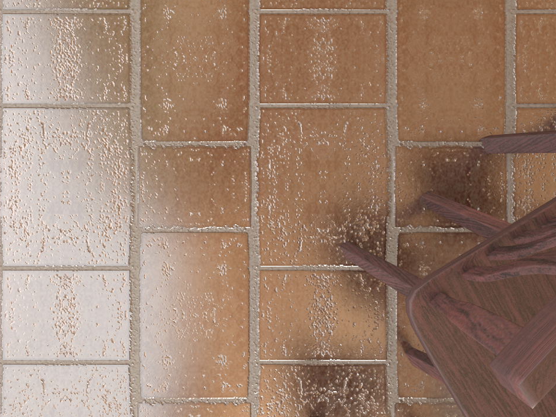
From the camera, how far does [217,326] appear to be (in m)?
1.66

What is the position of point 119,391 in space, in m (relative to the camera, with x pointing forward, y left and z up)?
(1.66, 0.51, -0.58)

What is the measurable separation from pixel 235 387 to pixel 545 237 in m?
1.26

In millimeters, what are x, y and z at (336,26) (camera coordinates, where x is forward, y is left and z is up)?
(1667, -188, 582)

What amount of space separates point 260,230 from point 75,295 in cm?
63

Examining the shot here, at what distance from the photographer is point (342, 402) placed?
1.67 m

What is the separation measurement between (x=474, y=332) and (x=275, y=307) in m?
1.24

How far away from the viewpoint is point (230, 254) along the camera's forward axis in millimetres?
1665

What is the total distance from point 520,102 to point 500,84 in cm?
8

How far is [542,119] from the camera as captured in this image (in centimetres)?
167

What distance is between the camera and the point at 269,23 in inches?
65.6

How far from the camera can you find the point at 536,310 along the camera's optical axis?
2.67ft

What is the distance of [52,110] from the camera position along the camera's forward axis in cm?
166

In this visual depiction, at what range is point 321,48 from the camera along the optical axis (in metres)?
1.67

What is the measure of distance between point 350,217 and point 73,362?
1.00 meters

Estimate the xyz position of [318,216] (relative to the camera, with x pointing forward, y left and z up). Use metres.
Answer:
(1.67, -0.13, -0.02)

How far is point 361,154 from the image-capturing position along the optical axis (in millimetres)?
1667

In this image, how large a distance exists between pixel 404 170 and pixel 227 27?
728 mm
